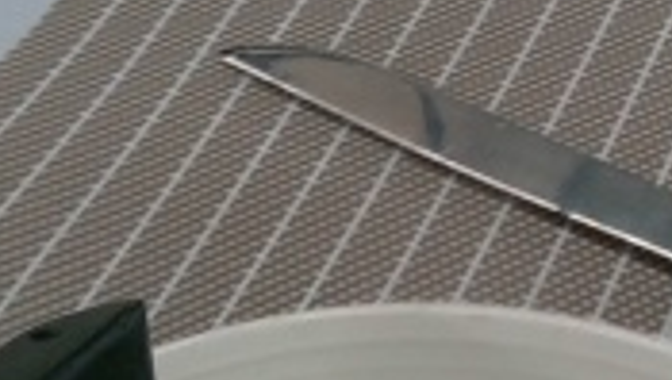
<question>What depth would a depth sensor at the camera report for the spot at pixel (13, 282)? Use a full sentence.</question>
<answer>The z-distance from the camera to the spot at pixel (13, 282) is 17.3 cm.</answer>
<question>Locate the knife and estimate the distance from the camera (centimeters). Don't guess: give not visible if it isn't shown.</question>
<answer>(600, 209), 15.9 cm</answer>
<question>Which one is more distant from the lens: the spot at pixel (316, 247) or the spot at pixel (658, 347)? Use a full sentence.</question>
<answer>Checking the spot at pixel (316, 247) against the spot at pixel (658, 347), the farther from the camera turns out to be the spot at pixel (316, 247).</answer>
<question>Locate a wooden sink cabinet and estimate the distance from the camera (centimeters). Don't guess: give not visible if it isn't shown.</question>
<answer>not visible</answer>
